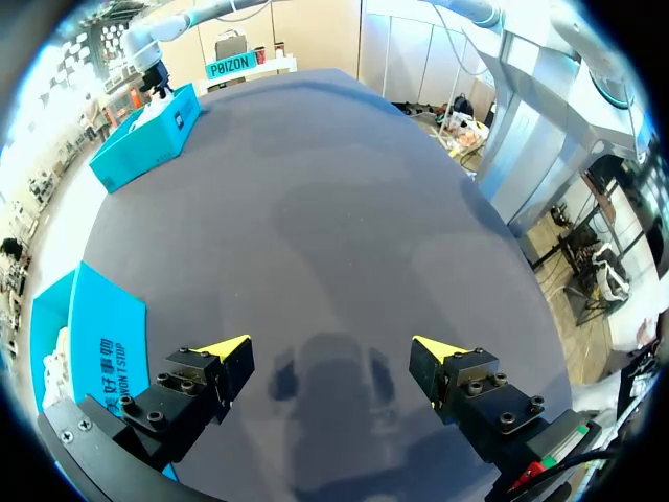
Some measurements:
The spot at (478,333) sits 23.5 cm from the camera.
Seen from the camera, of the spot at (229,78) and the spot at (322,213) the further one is the spot at (229,78).
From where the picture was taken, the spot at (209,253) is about 29.3 cm away.
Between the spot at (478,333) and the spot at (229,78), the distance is 202.1 cm.
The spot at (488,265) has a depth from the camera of 28.6 cm.
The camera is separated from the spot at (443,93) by 191.8 cm.
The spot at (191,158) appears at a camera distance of 42.7 cm.
